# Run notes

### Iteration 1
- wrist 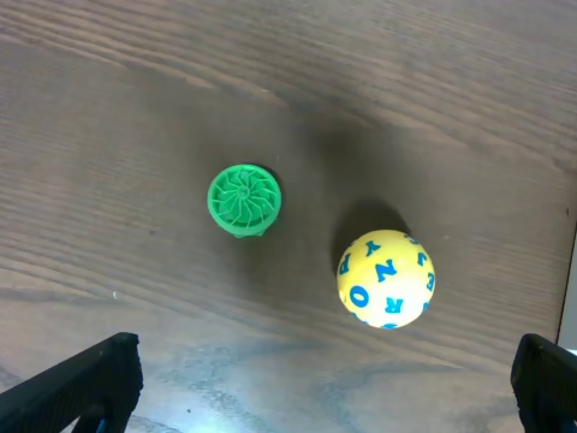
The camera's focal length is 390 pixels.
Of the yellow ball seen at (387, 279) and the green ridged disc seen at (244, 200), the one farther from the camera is the green ridged disc.
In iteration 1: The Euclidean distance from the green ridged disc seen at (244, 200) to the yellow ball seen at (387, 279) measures 11.3 cm.
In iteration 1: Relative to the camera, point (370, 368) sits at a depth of 28.1 cm.

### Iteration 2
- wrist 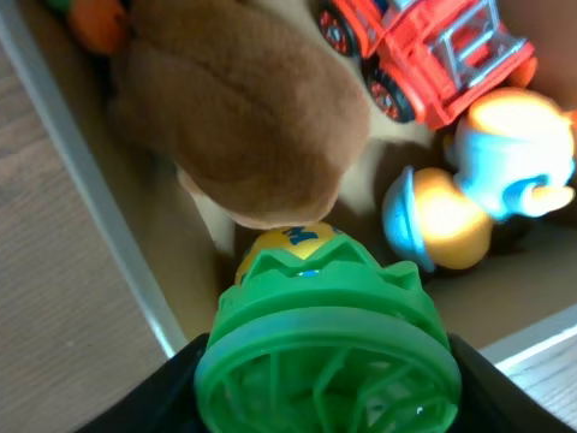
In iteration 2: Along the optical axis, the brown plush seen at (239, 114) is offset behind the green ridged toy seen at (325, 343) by 8.6 cm.
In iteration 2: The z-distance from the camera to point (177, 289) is 14.7 cm.
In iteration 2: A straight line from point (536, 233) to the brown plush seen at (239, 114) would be 18.2 cm long.
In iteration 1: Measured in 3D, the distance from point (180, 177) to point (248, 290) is 10.2 cm.
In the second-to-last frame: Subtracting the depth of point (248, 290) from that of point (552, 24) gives 7.8 cm.
